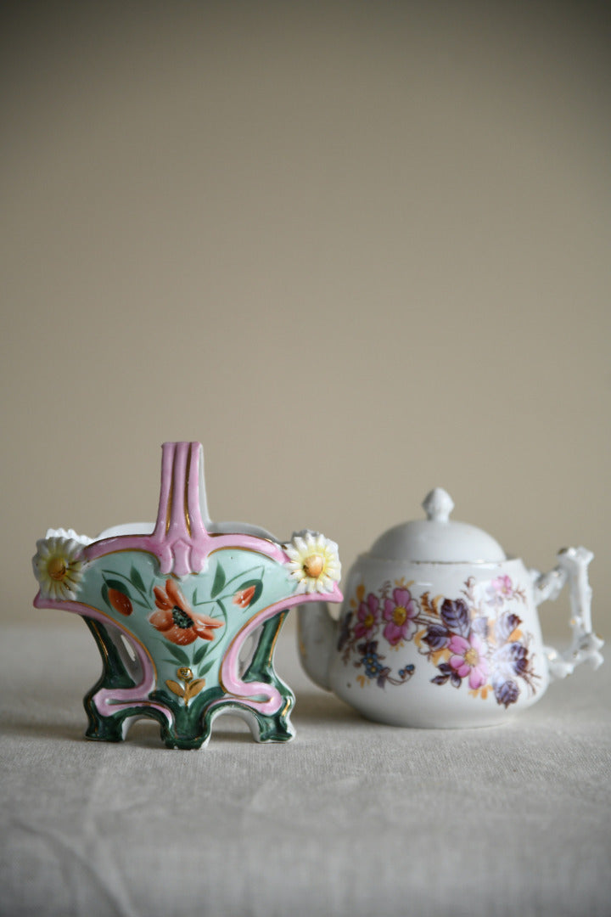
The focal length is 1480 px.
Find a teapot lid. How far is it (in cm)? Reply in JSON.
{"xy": [437, 538], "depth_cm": 65.8}
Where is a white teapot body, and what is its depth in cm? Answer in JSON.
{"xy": [445, 627], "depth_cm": 63.9}
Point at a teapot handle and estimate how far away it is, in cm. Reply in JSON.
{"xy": [578, 608], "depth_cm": 68.5}
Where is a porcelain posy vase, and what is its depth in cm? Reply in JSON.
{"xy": [184, 612], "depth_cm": 60.4}
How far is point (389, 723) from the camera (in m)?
0.662
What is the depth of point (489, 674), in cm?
63.8
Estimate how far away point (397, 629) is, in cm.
64.4
